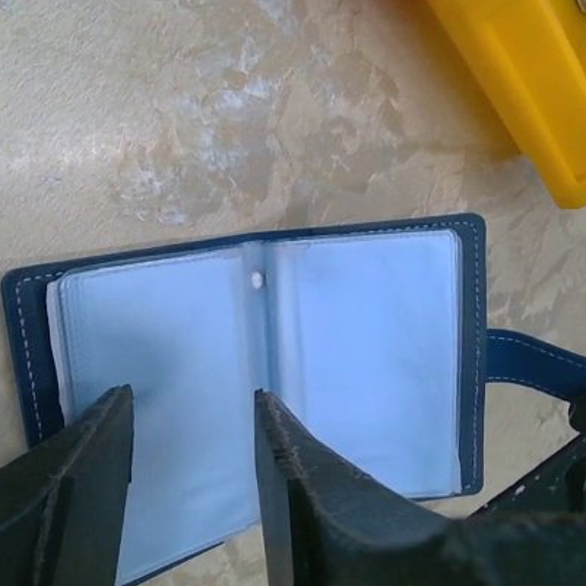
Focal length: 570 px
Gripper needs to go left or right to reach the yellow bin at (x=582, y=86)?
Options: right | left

right

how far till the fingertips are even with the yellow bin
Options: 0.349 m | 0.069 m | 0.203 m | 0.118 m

0.118 m

